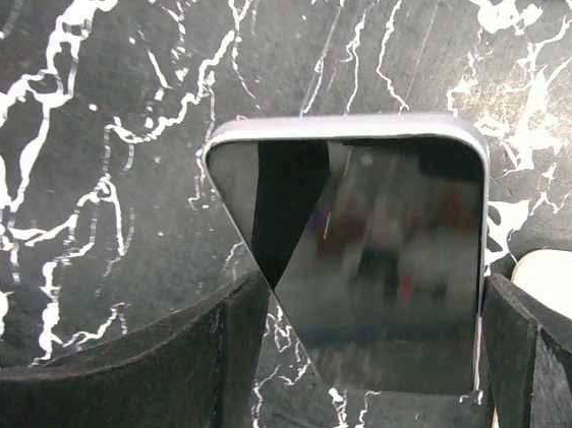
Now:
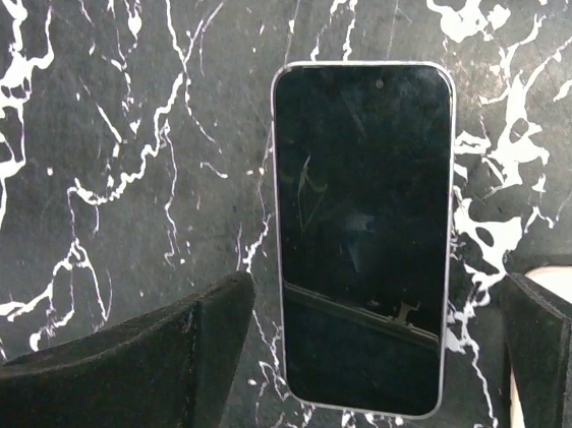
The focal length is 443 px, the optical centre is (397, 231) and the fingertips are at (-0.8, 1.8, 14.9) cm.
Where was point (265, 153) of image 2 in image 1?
[299, 113]
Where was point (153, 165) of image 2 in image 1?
[192, 112]
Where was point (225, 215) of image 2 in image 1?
[253, 167]
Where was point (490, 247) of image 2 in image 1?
[496, 225]
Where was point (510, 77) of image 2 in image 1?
[534, 71]
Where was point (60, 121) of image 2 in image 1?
[111, 61]
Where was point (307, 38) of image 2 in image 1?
[355, 12]
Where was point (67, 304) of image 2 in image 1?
[87, 236]
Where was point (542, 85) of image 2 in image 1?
[563, 81]
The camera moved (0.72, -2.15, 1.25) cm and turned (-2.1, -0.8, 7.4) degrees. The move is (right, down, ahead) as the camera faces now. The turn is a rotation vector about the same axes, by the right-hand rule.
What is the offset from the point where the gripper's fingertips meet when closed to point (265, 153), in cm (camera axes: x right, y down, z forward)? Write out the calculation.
In image 1: (299, 113)
Lens distortion: small
With the camera's turn undone = (299, 113) rotated by (2.1, 0.8, -7.4) degrees = (289, 109)
Parallax in y = 109 − 153 = -44 px
Pixels from centre = 109 − 231 = -122 px
Depth = (focal length × move down − pixels from centre × move ahead) / parallax = (443 × (-2.15) − (-122) × 1.25) / (-44) = (-952.45 − (-152.5)) / (-44) = -799.95 / (-44) = 18.2 cm
Right of the camera = (x − centre x) × depth / focal length = (265 − 397) × 18.2 / 443 = -5.4 cm
Down from the camera = (y − centre y) × depth / focal length = (153 − 231) × 18.2 / 443 = -3.2 cm
From the fingertips = (right, down, depth) − fingertips = (-5.4, -3.2, 18.2) − (-0.8, 1.8, 14.9) = (-4.6, -5.0, 3.3) cm
Between the fingers? no
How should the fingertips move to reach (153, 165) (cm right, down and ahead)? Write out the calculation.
In image 1: (192, 112)
Lens distortion: small
With the camera's turn undone = (192, 112) rotated by (2.1, 0.8, -7.4) degrees = (183, 123)
Parallax in y = 123 − 165 = -42 px
Pixels from centre = 123 − 231 = -108 px
Depth = (focal length × move down − pixels from centre × move ahead) / parallax = (443 × (-2.15) − (-108) × 1.25) / (-42) = (-952.45 − (-135)) / (-42) = -817.45 / (-42) = 19.5 cm
Right of the camera ≈ -10.9 cm
Down from the camera ≈ -2.9 cm
From the fingertips = (right, down, depth) − fingertips = (-10.9, -2.9, 19.5) − (-0.8, 1.8, 14.9) = (-10.1, -4.7, 4.6) cm
Between the fingers? no
